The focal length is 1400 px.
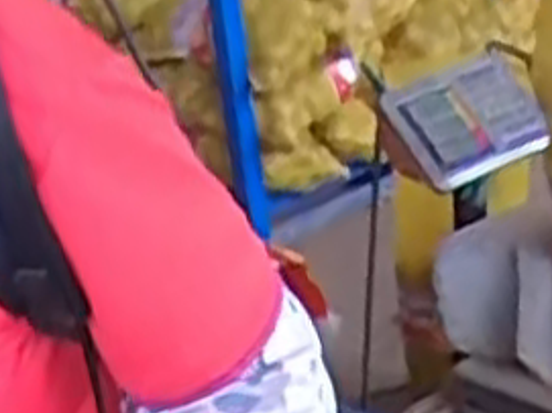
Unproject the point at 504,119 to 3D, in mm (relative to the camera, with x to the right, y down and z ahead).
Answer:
(360, -138, 2198)

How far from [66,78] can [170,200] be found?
0.115 meters

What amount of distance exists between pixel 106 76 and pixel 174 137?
78mm

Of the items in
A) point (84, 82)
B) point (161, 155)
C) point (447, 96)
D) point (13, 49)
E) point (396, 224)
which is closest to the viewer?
point (13, 49)

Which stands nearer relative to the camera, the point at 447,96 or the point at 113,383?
the point at 113,383

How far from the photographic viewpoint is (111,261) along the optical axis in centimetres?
80.0

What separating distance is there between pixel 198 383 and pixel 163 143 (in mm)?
146

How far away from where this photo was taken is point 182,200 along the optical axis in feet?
2.658

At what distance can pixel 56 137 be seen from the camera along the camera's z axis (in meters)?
0.744

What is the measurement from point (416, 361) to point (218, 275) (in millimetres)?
1805

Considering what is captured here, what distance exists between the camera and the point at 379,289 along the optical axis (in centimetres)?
297.3

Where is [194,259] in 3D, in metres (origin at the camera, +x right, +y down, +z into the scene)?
(-0.047, 0.031, 0.815)

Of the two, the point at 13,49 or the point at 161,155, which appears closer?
the point at 13,49

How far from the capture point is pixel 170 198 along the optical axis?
2.672 feet

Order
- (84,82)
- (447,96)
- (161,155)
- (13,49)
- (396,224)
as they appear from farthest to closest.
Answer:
1. (396,224)
2. (447,96)
3. (161,155)
4. (84,82)
5. (13,49)

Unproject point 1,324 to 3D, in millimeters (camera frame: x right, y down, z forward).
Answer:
(-150, 65, 772)

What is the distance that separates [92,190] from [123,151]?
0.102 ft

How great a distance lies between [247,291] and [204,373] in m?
0.055

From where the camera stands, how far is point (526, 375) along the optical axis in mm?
1999

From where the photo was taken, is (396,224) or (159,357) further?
(396,224)

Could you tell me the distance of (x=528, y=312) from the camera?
2.062 meters

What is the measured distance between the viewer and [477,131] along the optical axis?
2.124 m

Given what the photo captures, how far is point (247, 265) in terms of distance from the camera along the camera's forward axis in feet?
2.724
